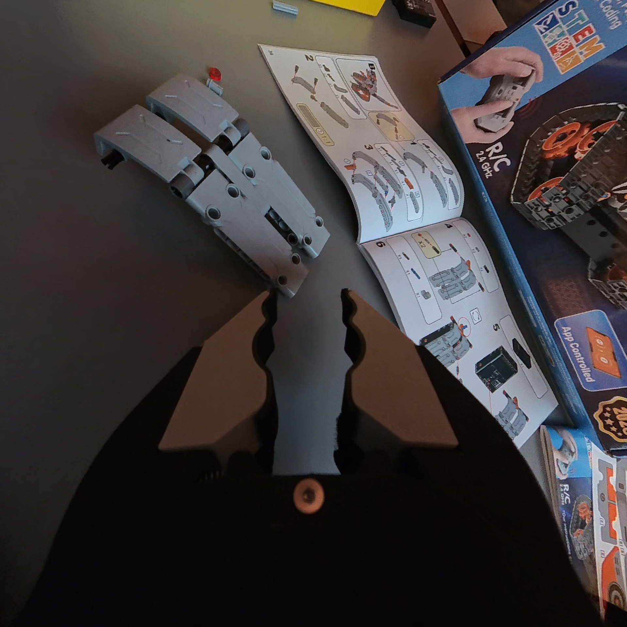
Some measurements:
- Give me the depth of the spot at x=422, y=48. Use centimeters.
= 30.1
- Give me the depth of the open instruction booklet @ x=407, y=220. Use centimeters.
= 20.4
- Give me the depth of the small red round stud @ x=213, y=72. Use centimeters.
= 17.9
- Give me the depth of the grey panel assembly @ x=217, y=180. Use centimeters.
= 12.4
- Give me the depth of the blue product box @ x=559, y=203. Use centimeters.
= 18.7
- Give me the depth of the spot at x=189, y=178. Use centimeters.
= 11.6
